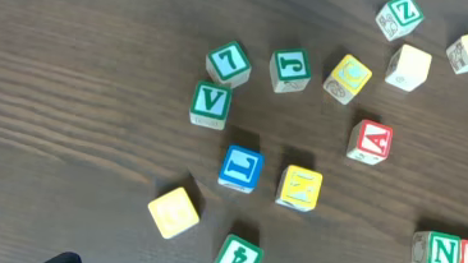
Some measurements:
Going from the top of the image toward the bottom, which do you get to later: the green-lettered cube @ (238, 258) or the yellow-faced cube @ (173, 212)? The green-lettered cube
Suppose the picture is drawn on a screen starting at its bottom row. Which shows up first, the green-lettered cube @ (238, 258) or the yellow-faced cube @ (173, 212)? The green-lettered cube
